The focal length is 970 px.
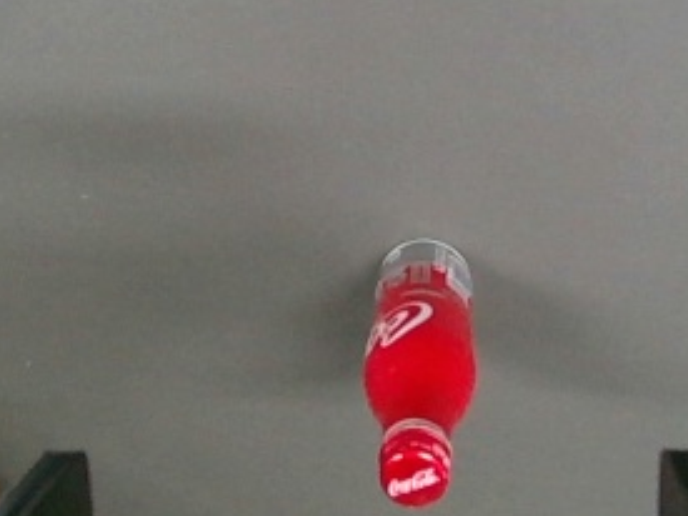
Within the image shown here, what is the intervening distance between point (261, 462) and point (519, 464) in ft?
0.508

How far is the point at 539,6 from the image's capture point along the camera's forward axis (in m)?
0.485

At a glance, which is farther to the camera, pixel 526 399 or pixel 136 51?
pixel 526 399

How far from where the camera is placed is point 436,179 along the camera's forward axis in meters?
0.526

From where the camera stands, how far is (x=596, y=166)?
1.691ft

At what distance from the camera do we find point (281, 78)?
0.513 m

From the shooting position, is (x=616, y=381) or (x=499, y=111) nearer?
(x=499, y=111)

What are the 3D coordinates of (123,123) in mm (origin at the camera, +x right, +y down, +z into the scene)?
(-119, -74, 531)

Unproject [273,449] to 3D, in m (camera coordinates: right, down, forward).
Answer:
(-0.040, 0.113, 0.601)

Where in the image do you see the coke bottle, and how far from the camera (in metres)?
[419,402], 0.414 metres

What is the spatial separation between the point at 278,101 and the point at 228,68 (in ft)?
0.104

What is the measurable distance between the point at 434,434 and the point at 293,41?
0.732 ft

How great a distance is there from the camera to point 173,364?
1.919 feet

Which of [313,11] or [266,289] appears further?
[266,289]

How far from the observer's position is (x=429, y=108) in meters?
0.512

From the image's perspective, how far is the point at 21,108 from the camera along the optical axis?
53.3 centimetres

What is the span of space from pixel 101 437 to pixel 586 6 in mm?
380

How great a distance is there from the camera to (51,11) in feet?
1.674
